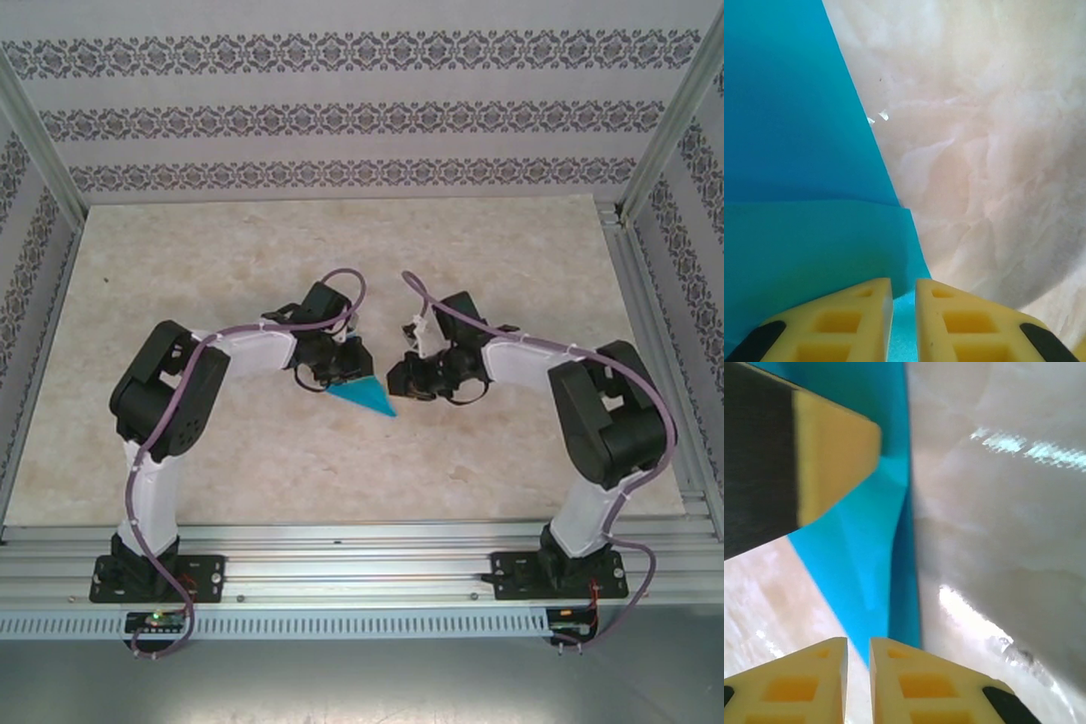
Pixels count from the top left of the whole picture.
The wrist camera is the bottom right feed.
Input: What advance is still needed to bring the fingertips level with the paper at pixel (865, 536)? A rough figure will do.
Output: Approximately 5 centimeters.
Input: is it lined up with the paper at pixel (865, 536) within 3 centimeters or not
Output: Yes.
